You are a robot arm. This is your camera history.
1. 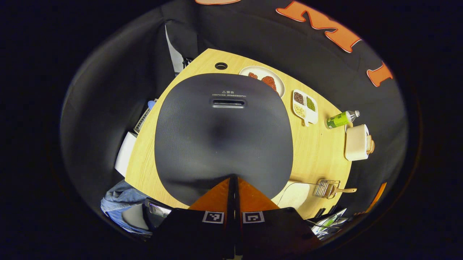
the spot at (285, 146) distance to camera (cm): 16
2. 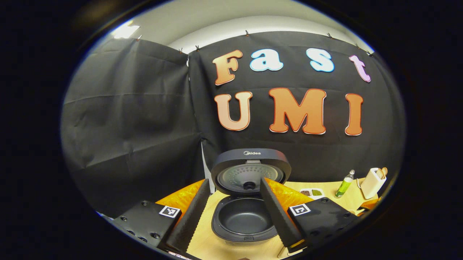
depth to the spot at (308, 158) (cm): 60
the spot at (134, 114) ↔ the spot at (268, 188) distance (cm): 75
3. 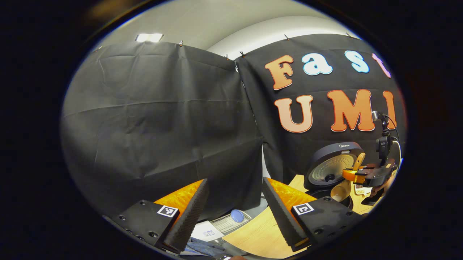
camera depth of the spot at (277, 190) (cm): 11
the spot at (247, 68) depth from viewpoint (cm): 106
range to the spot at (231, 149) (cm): 79
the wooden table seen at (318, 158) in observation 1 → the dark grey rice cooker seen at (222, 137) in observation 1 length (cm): 47
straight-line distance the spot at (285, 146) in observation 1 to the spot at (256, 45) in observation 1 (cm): 58
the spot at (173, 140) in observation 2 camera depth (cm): 78
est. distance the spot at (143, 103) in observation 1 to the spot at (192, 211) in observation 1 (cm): 102
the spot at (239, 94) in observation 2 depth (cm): 79
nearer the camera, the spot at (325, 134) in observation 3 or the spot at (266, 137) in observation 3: spot at (325, 134) in observation 3
